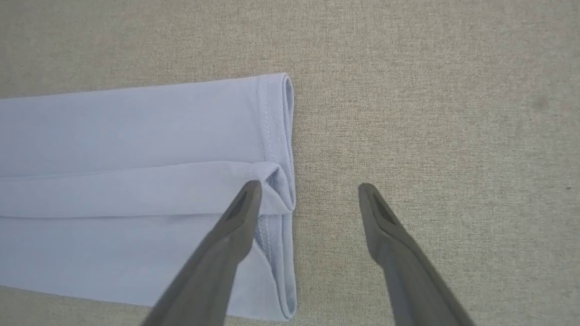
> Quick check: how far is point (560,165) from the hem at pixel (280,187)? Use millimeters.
178 mm
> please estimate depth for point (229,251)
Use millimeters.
74 mm
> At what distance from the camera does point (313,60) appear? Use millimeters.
170 mm
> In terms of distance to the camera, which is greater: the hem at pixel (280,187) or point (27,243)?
Point (27,243)
